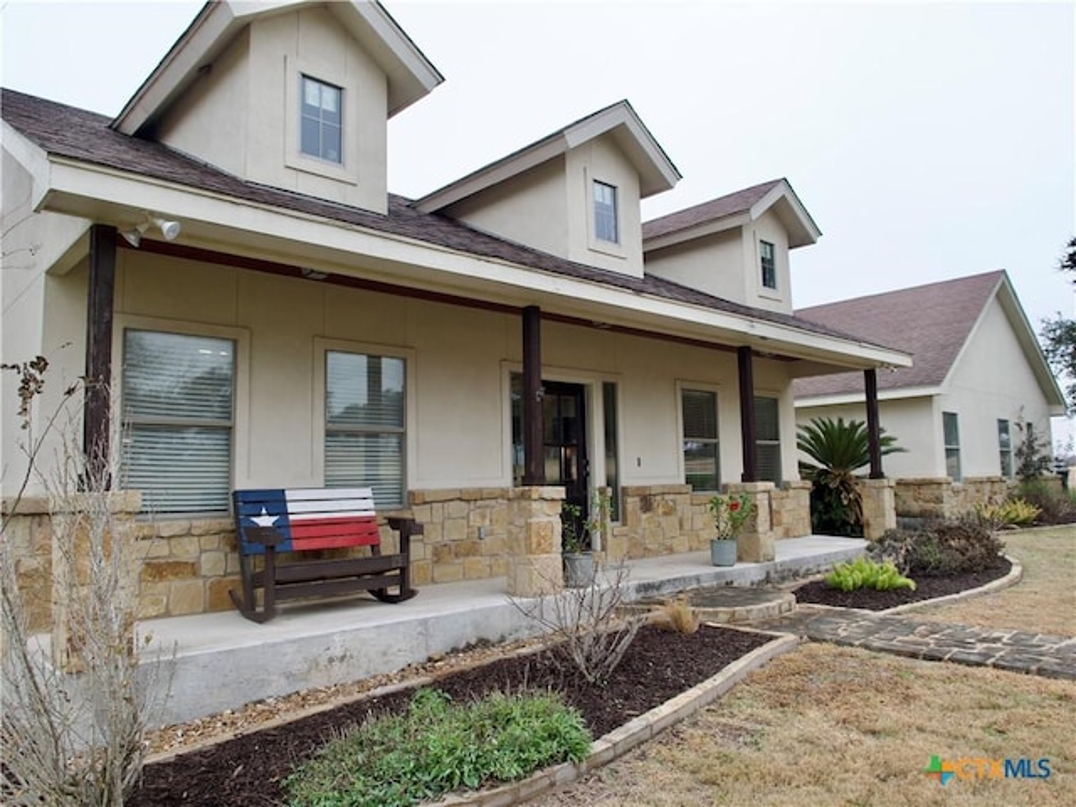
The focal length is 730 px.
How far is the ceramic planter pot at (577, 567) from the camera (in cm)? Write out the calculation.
Edge pixels: (579, 552), (579, 588)
Actual span ≈ 34.1 cm
Span in pixels = 588 − 552 = 36 px
Distance = focal length × actual span / span in pixels = 730 × 34.1 / 36 = 691.5 cm
